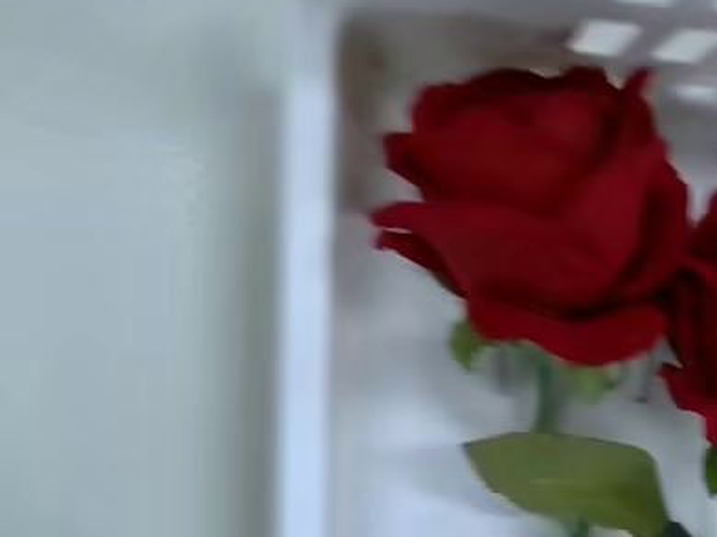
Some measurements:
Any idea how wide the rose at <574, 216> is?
about 67 millimetres

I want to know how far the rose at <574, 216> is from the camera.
about 169 millimetres

